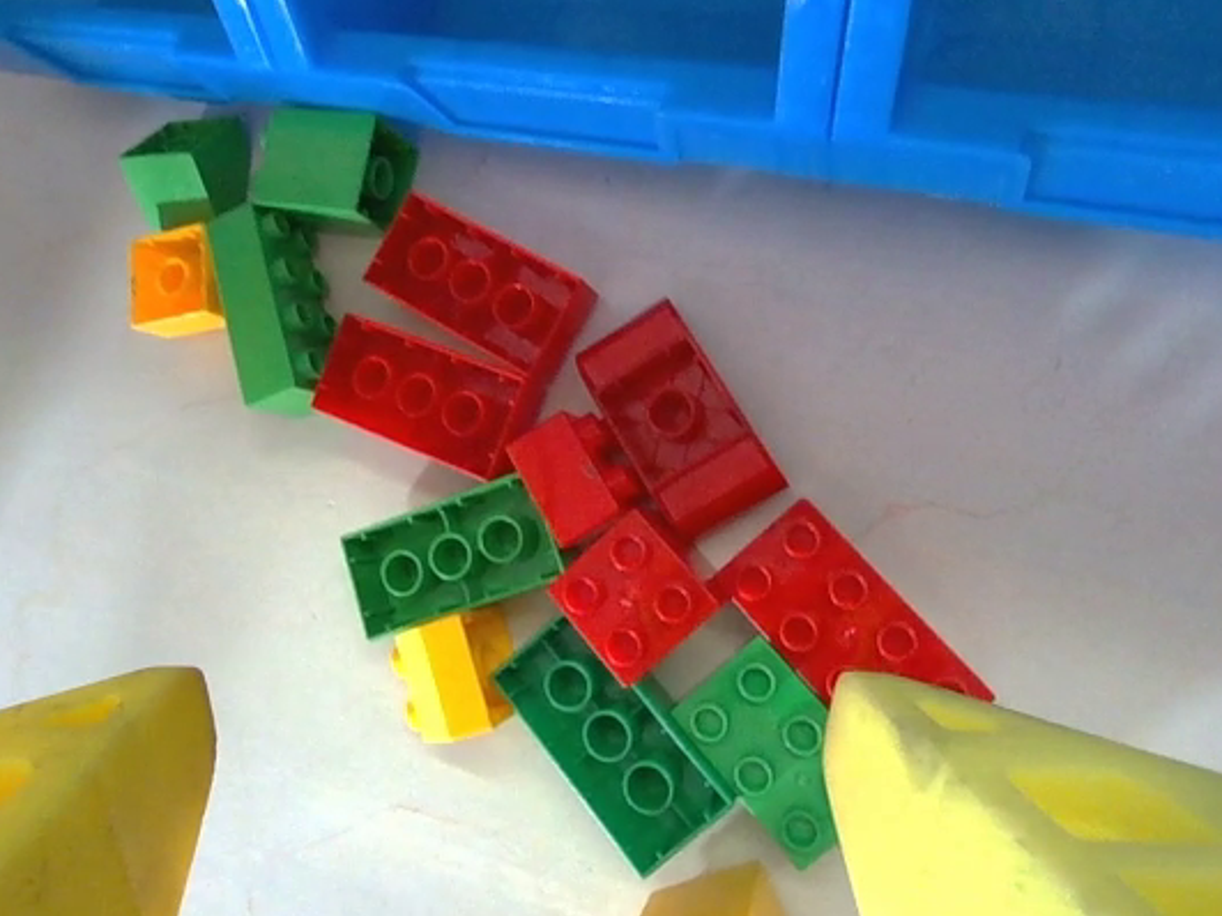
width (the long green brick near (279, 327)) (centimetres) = 3.1
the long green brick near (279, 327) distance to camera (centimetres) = 27.5
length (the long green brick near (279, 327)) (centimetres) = 6.5
